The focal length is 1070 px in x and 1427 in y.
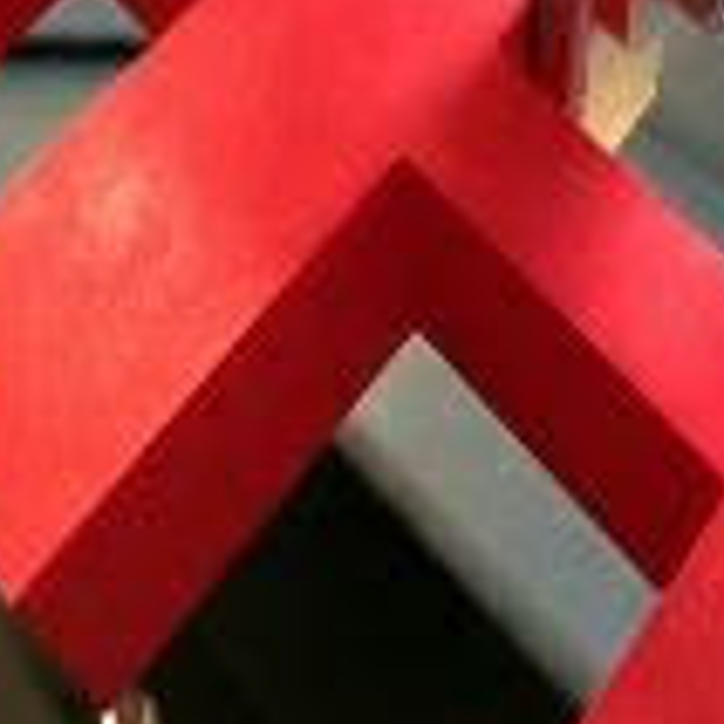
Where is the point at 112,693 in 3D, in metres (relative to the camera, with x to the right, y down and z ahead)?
(-0.027, 0.027, 0.122)

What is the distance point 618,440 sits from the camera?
0.365 feet

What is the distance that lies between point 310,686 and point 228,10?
0.342 feet

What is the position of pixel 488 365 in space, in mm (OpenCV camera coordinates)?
(15, 0, 127)

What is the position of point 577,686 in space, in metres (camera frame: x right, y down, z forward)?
(0.046, 0.052, 0.229)

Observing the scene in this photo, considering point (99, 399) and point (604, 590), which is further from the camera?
point (604, 590)

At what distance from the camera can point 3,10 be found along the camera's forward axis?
0.161 metres

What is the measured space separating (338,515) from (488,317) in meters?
0.122

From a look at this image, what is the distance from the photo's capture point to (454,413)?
0.959 feet

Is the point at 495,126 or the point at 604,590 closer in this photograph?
the point at 495,126

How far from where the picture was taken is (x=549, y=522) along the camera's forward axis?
27.2 cm

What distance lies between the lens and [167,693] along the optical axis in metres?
0.181

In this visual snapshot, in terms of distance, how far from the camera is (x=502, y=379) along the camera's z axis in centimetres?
12.5

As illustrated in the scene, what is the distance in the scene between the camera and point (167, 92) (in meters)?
0.118

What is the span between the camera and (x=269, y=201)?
0.112m

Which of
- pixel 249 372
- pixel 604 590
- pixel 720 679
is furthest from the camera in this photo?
pixel 604 590

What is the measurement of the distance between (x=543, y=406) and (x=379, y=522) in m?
0.122

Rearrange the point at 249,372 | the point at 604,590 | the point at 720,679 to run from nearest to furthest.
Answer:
the point at 720,679 → the point at 249,372 → the point at 604,590

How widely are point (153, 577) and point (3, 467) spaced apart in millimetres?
20

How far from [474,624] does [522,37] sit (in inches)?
4.95

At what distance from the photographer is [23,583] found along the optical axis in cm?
9.9
